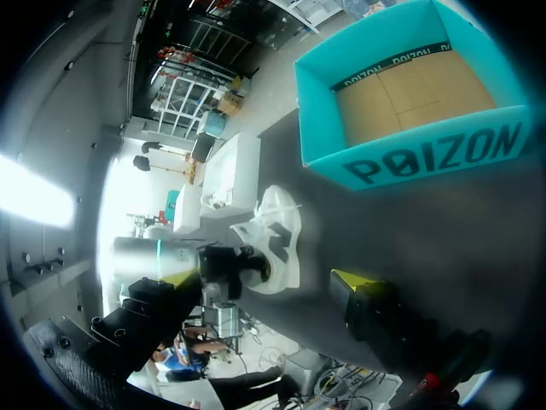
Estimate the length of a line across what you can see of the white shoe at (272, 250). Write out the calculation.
True span ~ 23.0 cm
Opposite edges: (261, 203), (282, 290)
Span in pixels = sqrt((282 - 261)**2 + (290 - 203)**2) = 89 px
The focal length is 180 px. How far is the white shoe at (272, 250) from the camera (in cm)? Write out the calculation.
Depth = focal length * true span / span in pixels = 180 * 23.0 / 89 = 46.5 cm
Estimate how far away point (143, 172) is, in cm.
378.8
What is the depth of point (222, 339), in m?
1.72
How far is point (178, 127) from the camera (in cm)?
426.3
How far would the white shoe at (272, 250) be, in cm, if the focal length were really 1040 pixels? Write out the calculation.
Depth = focal length * true span / span in pixels = 1040 * 23.0 / 89 = 268.8 cm
